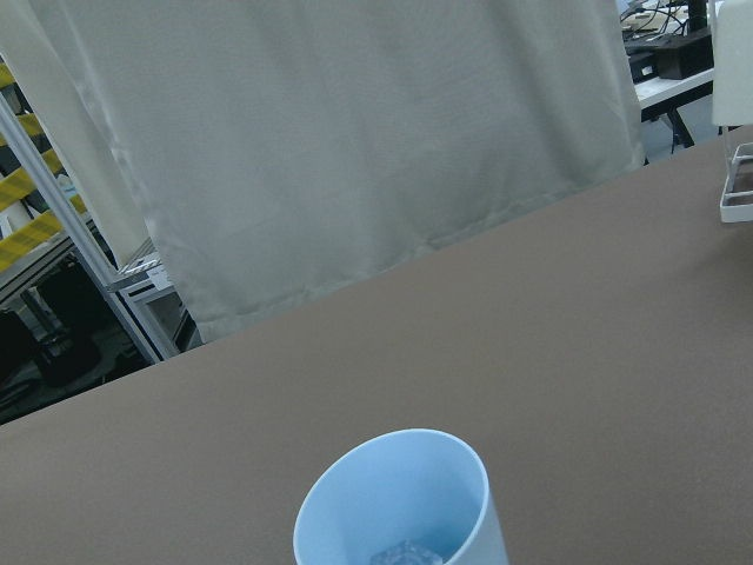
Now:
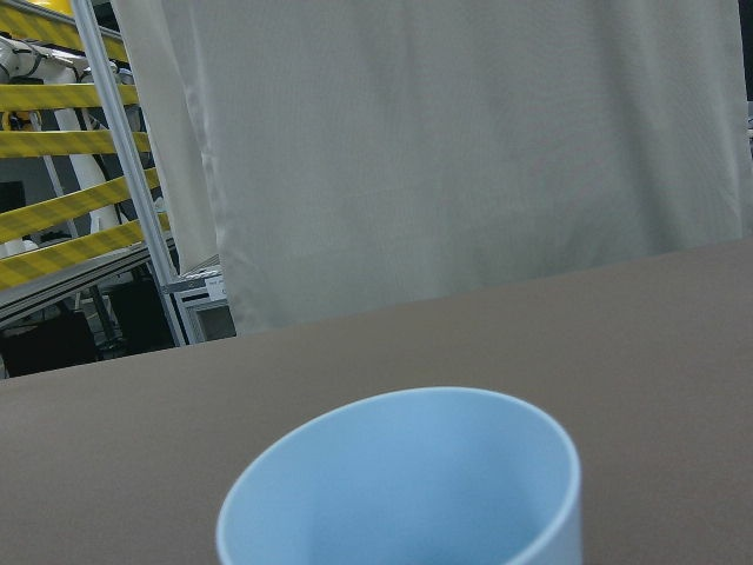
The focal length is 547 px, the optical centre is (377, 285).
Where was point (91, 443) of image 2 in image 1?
[118, 476]
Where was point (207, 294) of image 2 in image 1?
[153, 285]
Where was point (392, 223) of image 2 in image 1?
[316, 183]
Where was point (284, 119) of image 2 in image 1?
[187, 100]
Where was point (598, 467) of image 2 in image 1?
[517, 425]
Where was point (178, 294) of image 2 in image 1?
[123, 291]
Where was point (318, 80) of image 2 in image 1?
[212, 55]
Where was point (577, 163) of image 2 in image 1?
[476, 95]
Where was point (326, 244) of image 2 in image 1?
[257, 215]
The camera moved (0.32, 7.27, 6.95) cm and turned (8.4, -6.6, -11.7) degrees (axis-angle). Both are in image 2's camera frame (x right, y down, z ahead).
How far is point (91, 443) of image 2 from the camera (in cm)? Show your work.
In image 1: (118, 476)
Lens distortion: small
With the camera's turn undone = (118, 476) rotated by (-8.4, 6.6, 11.7) degrees = (138, 506)
Shift in y = 506 - 443 = 63 px
Pixels from centre = 506 - 285 = 221 px
Depth = (focal length · move down - pixels from centre · move ahead) / shift = (547 · 7.27 - 221 · 6.95) / 63 = (3976.69 - 1535.95) / 63 = 2440.74 / 63 = 38.7 cm
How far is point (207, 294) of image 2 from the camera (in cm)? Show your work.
In image 1: (153, 285)
Lens distortion: small
With the camera's turn undone = (153, 285) rotated by (-8.4, 6.6, 11.7) degrees = (219, 326)
Shift in y = 326 - 294 = 32 px
Pixels from centre = 326 - 285 = 41 px
Depth = (focal length · move down - pixels from centre · move ahead) / shift = (547 · 7.27 - 41 · 6.95) / 32 = (3976.69 - 284.95) / 32 = 3691.74 / 32 = 115.4 cm
